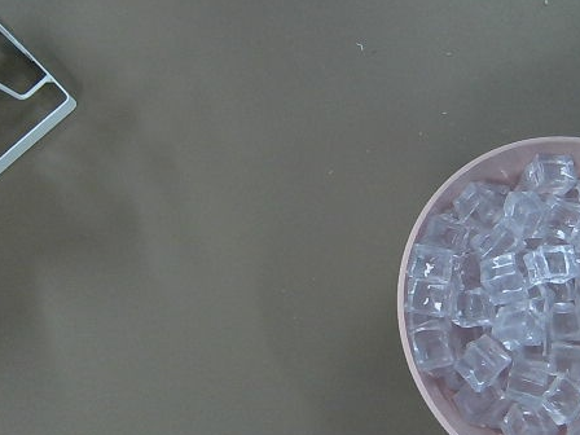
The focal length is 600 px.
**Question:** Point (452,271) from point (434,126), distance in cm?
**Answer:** The distance of point (452,271) from point (434,126) is about 14.3 centimetres.

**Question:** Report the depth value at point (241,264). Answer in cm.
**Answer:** Point (241,264) sits 44.3 centimetres from the camera.

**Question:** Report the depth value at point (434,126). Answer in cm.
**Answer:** In this image, the depth of point (434,126) is roughly 45.4 centimetres.

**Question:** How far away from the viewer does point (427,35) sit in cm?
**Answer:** The scene depth at point (427,35) is 46.9 centimetres.

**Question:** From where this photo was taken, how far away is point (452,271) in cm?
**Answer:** The camera sees point (452,271) at a depth of 35.5 centimetres.

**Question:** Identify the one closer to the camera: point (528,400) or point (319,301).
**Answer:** The nearer to the camera, of point (528,400) and point (319,301), is point (528,400).

